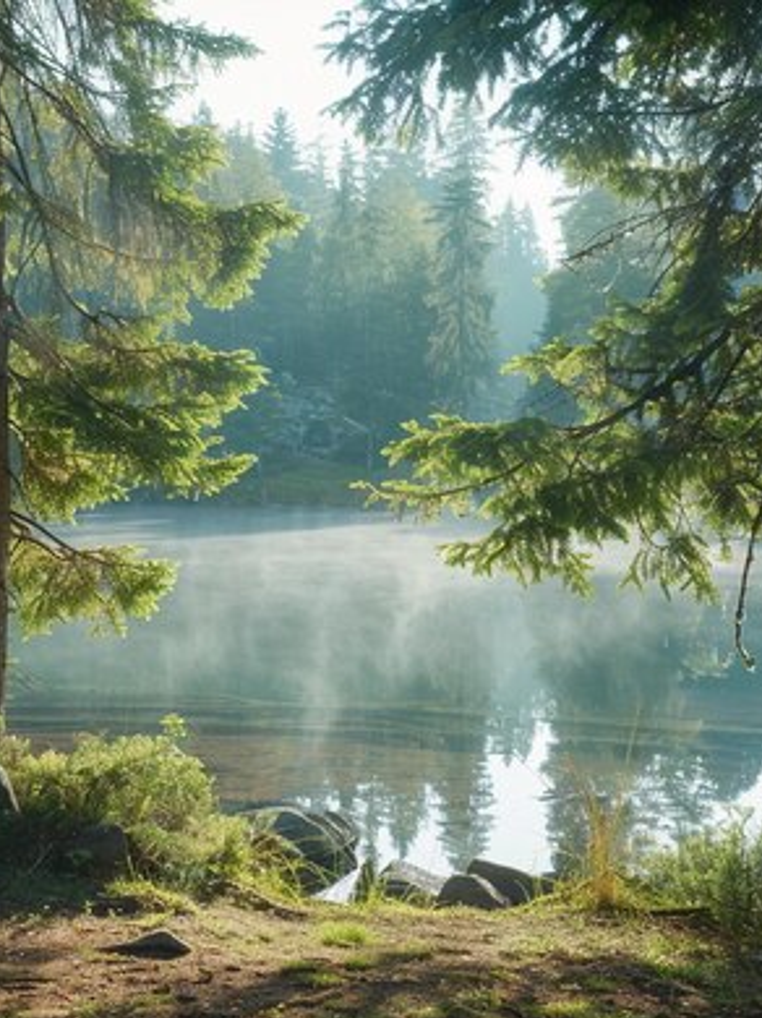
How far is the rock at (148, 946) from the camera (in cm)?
519.5
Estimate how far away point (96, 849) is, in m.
6.465
